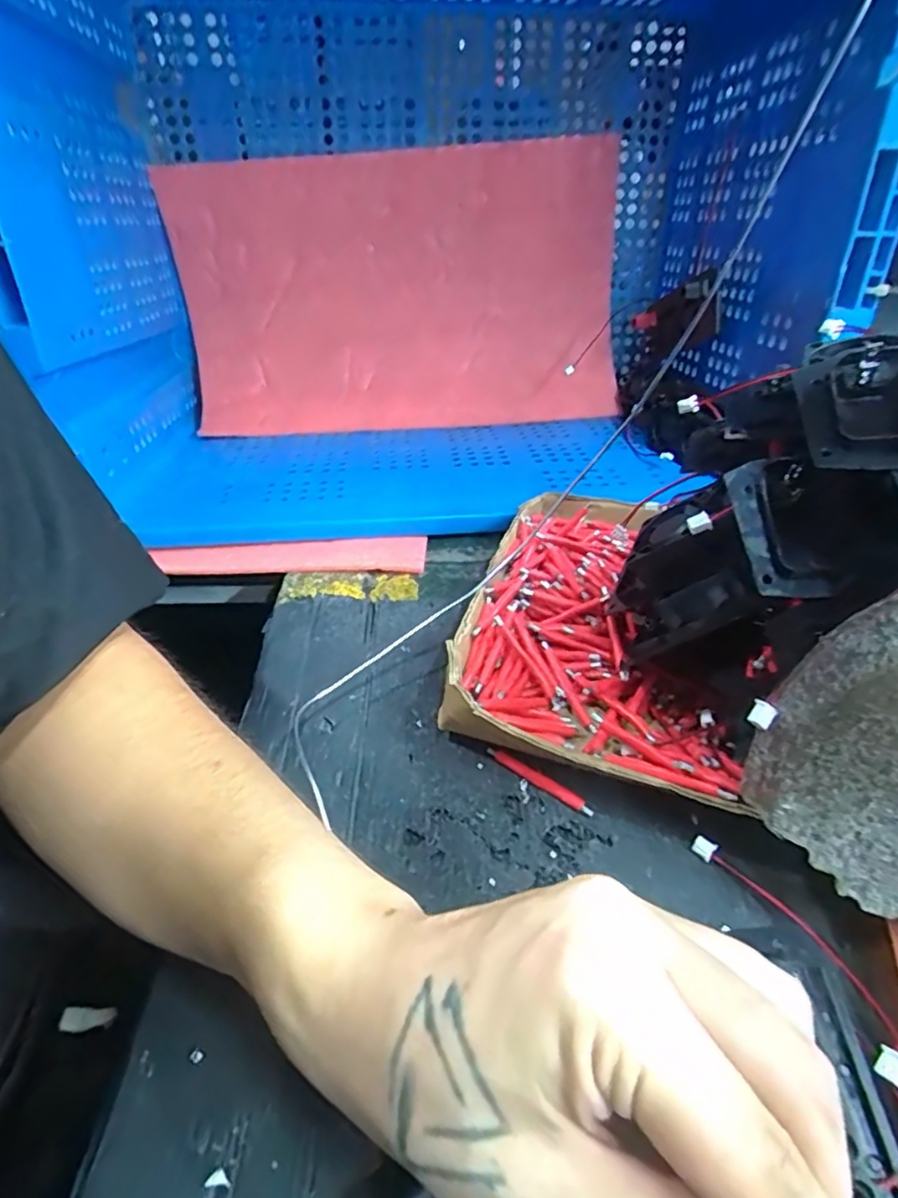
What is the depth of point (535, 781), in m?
0.298
